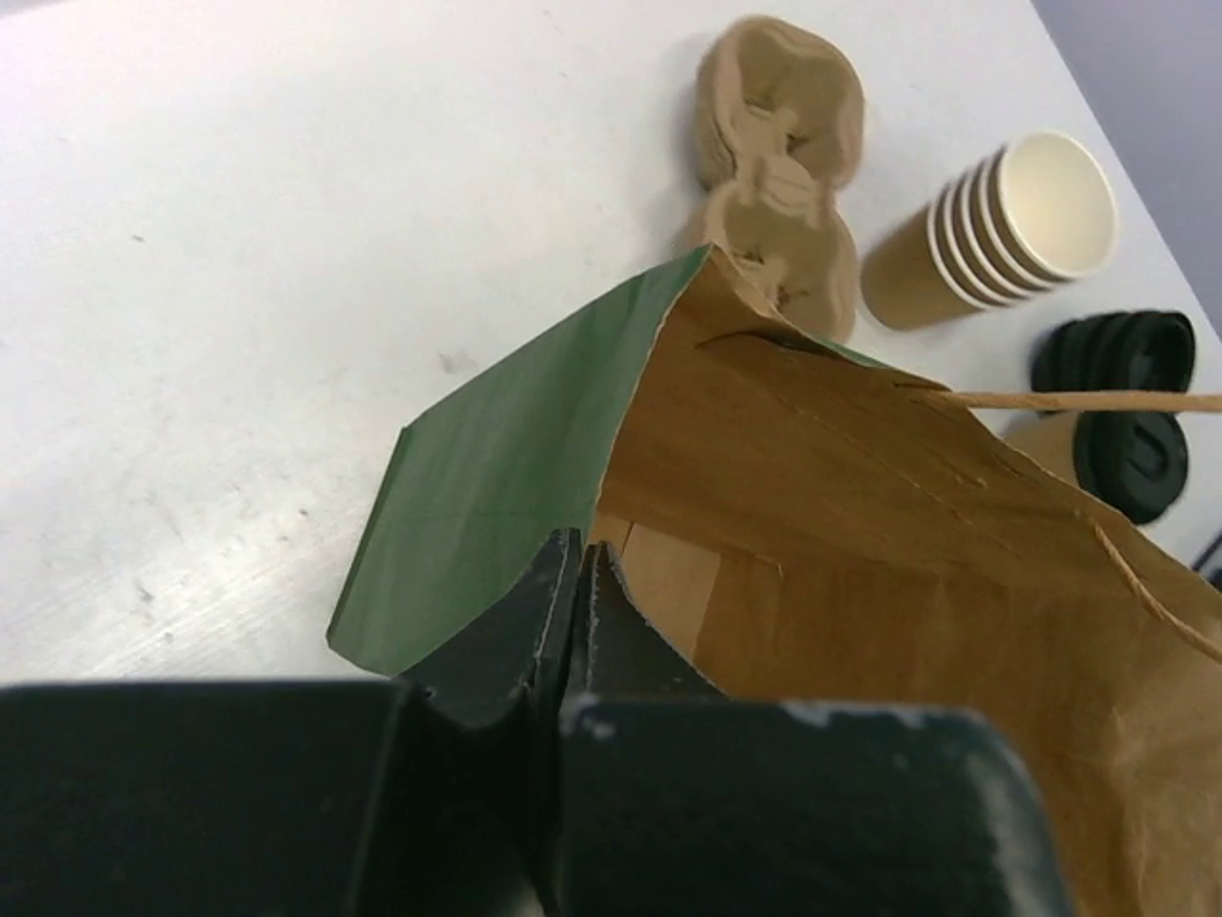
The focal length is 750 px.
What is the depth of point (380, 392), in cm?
41.1
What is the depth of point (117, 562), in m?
0.356
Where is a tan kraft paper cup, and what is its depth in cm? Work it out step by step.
Pixel: (1051, 191)
Opposite edges: (1028, 135), (1078, 278)
Span in pixels = √((1078 - 1028)² + (278 - 135)²) = 151 px
True span ≈ 8.4 cm
Depth = focal length · true span / span in pixels = 750 · 8.4 / 151 = 41.7 cm
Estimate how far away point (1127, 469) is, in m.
0.457
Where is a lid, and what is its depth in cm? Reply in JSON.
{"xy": [1131, 457], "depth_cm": 46.1}
